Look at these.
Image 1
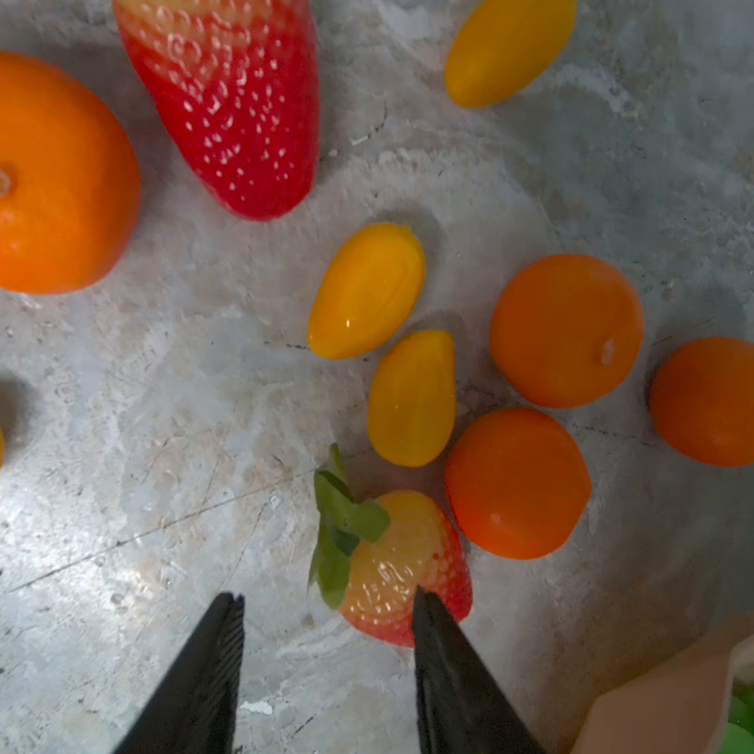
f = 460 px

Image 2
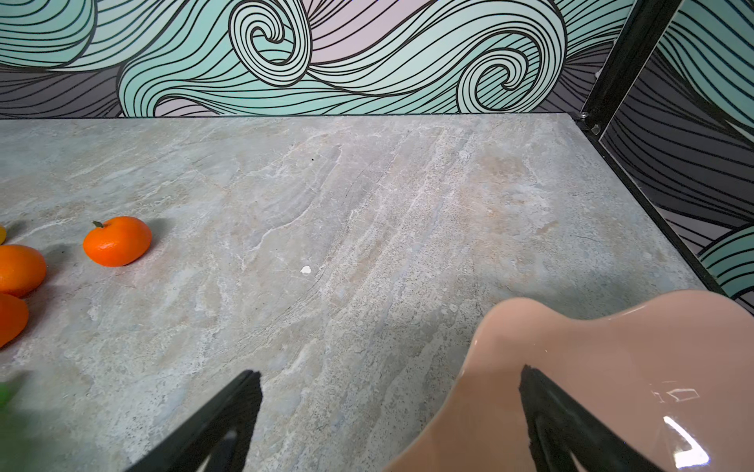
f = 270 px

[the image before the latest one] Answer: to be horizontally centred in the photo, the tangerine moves right.
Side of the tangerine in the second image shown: left.
